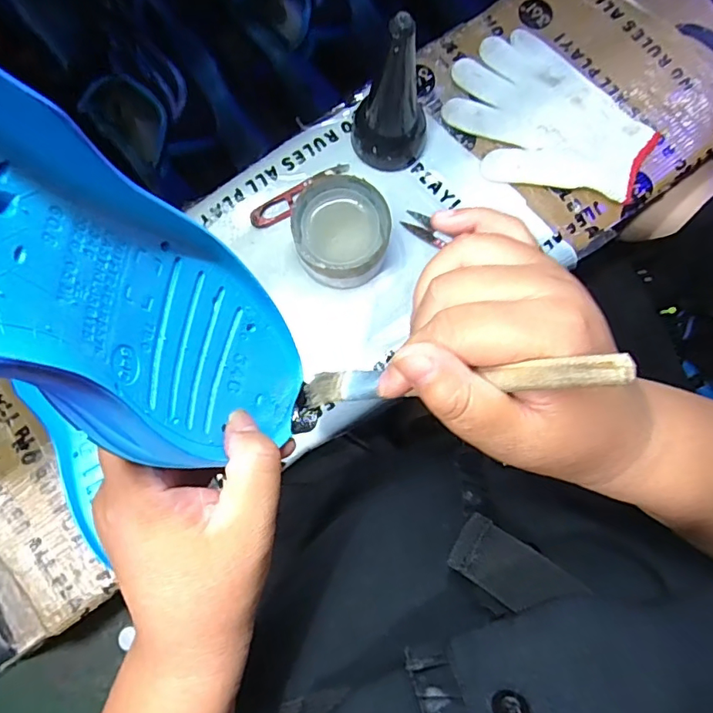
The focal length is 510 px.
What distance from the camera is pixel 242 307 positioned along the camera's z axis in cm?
23.8

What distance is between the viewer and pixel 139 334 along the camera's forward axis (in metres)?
0.188

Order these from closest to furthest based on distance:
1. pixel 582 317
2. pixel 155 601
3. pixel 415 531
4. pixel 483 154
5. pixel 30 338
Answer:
1. pixel 30 338
2. pixel 582 317
3. pixel 155 601
4. pixel 415 531
5. pixel 483 154

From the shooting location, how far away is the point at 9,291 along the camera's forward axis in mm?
136

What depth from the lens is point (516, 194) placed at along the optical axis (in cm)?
47.8

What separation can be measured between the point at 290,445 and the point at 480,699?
13.9 cm

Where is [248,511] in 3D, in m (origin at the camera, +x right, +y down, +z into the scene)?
(-0.045, 0.065, 0.214)

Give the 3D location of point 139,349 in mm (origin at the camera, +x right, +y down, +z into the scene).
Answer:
(-80, -3, 188)

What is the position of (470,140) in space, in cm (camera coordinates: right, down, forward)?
(11.1, -21.0, 49.4)

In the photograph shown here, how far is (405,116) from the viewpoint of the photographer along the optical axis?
0.436 metres

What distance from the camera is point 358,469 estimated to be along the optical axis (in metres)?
0.462

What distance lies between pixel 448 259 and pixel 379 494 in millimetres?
195

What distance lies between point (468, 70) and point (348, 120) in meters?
0.129

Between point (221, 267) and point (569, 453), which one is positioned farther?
point (221, 267)

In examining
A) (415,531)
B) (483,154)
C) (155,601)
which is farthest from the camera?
(483,154)

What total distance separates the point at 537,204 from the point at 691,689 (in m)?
0.412

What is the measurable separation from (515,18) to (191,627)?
1.945ft

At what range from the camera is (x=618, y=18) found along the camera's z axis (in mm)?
515

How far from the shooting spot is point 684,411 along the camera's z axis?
8.86 inches

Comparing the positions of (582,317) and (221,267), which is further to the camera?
(221,267)

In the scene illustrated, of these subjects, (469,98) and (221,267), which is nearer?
(221,267)

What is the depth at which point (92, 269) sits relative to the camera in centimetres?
16.6

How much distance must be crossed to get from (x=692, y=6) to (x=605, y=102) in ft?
0.552
